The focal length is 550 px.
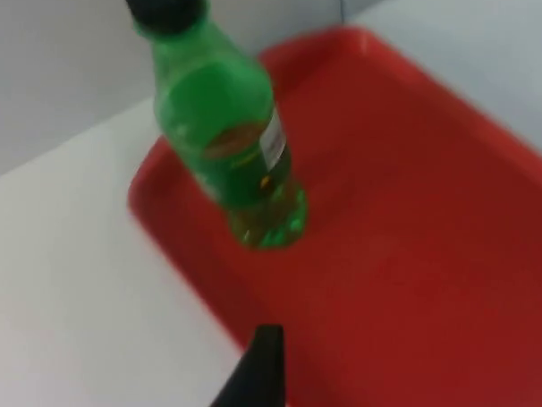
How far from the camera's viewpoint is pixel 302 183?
0.434m

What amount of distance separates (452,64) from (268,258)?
0.739ft

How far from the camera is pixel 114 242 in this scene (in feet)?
1.467

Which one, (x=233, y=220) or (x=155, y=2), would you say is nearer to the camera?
(x=155, y=2)

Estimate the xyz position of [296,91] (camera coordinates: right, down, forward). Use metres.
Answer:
(0.022, -0.096, 0.474)

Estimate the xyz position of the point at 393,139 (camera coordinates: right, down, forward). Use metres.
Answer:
(0.097, -0.051, 0.438)

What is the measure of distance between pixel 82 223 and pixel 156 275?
8.5 cm

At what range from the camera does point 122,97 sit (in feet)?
1.606

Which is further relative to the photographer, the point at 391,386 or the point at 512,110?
the point at 512,110

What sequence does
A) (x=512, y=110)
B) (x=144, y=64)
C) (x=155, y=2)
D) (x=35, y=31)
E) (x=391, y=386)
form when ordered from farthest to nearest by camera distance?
(x=144, y=64), (x=512, y=110), (x=35, y=31), (x=391, y=386), (x=155, y=2)

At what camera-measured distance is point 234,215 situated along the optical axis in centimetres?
36.3

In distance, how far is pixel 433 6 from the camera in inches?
19.49

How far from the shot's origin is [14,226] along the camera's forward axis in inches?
18.58

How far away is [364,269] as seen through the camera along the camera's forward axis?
0.396 metres

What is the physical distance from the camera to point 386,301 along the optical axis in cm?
38.4

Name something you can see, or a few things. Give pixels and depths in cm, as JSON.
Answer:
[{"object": "tray", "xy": [413, 210], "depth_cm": 40.9}]

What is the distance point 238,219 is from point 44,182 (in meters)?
0.215

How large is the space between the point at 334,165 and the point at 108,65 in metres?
0.202
